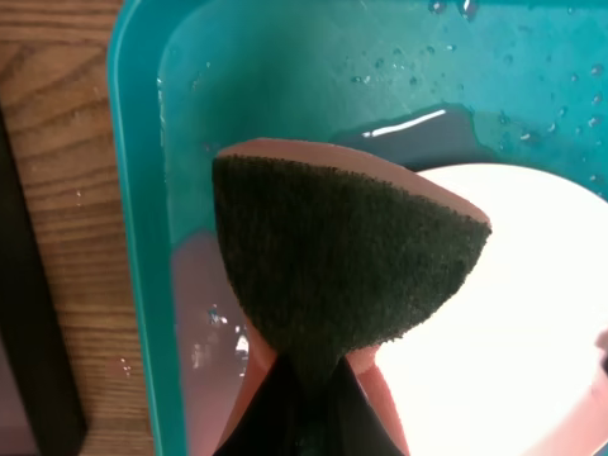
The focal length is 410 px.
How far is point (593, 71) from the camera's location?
0.167m

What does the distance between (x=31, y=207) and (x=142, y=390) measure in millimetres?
111

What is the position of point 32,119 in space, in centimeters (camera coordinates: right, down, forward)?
(-11.9, -4.7, 18.0)

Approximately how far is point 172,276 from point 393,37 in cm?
14.5

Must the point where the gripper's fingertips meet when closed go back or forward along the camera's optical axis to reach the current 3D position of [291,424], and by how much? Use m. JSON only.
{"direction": "back", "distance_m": 0.027}

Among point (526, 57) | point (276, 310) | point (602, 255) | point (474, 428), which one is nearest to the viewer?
point (276, 310)

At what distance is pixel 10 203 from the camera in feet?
0.587

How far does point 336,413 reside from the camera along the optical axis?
0.066 m

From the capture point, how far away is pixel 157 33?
16.1cm

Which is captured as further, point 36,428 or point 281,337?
point 36,428

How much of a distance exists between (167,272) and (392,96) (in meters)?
0.130

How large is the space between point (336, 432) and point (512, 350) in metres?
0.178

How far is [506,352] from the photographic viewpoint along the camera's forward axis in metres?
0.206

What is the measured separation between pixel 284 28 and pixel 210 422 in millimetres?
203

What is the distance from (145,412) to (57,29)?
194 millimetres

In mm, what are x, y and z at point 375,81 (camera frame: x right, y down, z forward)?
(30, -61, 170)

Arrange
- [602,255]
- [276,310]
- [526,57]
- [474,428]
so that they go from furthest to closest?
1. [474,428]
2. [602,255]
3. [526,57]
4. [276,310]

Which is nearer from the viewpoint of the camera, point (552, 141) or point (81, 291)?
point (552, 141)

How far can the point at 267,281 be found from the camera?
8.2cm

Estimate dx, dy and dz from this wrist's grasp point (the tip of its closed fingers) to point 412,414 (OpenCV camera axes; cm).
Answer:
(5.8, 6.6, 12.2)

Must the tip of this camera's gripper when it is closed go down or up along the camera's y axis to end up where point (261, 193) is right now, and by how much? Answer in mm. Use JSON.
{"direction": "up", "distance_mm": 41}

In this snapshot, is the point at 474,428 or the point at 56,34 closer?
the point at 56,34

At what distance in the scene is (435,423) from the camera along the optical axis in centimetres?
21.9

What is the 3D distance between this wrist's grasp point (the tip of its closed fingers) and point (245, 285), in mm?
28

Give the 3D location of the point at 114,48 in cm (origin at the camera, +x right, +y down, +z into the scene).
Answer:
(-7.0, -6.6, 15.2)

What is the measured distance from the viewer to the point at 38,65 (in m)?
0.173

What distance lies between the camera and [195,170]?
0.183 m
